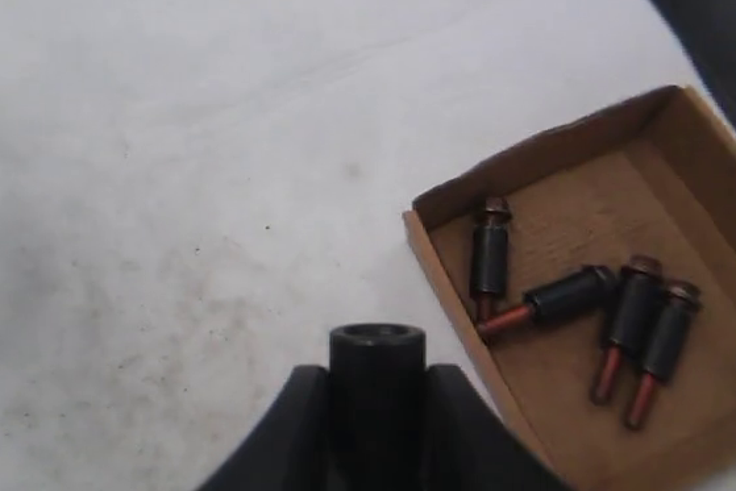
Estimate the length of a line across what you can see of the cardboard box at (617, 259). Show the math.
Real size ≈ 16.0 cm
Endpoints: (550, 132), (725, 463)
Apparent size = √((725 - 550)² + (463 - 132)²) = 374 px
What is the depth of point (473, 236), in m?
0.325
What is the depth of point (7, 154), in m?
0.336
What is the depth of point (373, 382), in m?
0.109
